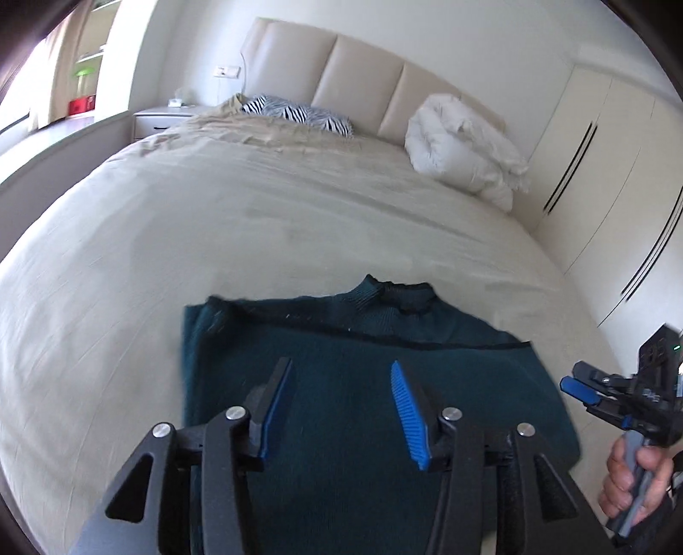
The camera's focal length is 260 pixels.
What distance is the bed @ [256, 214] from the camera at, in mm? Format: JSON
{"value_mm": 356}
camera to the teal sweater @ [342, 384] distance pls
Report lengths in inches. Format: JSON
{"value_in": 7.4}
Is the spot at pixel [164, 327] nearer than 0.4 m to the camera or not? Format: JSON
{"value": true}
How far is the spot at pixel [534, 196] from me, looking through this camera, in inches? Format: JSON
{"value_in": 67.8}
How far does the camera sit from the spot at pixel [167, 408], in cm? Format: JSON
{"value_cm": 13.9}
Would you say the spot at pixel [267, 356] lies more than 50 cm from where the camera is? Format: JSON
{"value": false}
